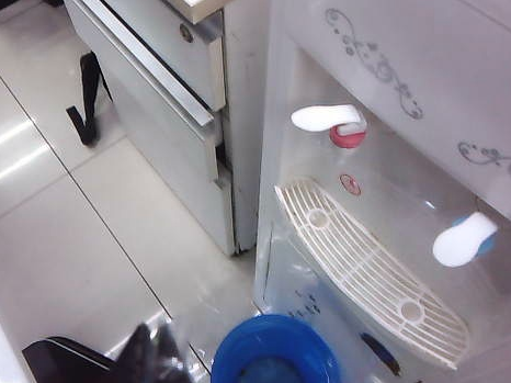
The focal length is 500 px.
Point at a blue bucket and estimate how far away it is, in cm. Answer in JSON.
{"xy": [272, 359], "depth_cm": 87.2}
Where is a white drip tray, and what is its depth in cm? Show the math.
Pixel: (375, 281)
Edges: (347, 297), (389, 253)
Size in pixels = √((389 − 347)² + (297 − 253)²) = 61 px
Real size ≈ 6.1 cm
Distance = focal length × real size ÷ size in pixels = 500 × 6.1 ÷ 61 = 50.0 cm
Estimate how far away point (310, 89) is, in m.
0.41
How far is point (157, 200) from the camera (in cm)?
125.6
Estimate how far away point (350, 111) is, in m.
0.34
